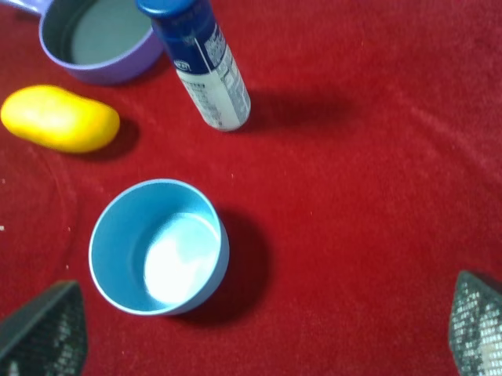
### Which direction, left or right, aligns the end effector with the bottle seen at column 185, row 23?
Left.

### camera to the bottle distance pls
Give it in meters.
Around 0.333 m.

